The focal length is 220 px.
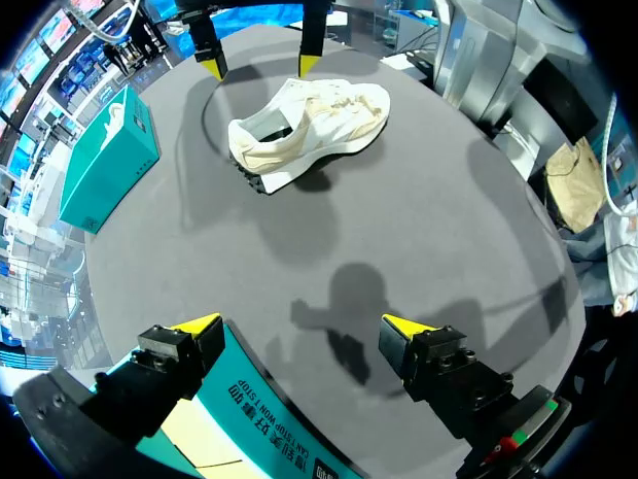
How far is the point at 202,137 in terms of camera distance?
1.261 ft

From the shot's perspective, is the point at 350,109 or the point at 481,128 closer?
the point at 350,109

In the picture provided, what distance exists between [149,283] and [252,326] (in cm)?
22.4

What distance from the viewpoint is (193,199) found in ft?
1.121

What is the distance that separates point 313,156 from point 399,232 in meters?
0.171

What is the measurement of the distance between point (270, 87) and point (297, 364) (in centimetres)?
55.2

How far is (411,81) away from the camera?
0.386m

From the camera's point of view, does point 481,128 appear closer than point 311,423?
No

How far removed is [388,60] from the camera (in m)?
0.726

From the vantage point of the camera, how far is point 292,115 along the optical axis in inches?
11.50

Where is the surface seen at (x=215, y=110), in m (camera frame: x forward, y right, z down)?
(0.407, -0.242, -0.305)

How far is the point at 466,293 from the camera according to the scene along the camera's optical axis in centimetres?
26.1

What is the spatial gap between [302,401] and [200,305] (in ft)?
0.682

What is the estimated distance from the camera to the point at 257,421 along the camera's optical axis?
16.4 cm

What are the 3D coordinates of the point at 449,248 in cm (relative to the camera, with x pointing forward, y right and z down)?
(28.2, 19.3, 1.3)

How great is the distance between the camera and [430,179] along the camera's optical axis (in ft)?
1.028

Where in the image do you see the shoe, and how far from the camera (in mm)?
(310, 129), 260 mm

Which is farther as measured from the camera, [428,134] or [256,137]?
[428,134]
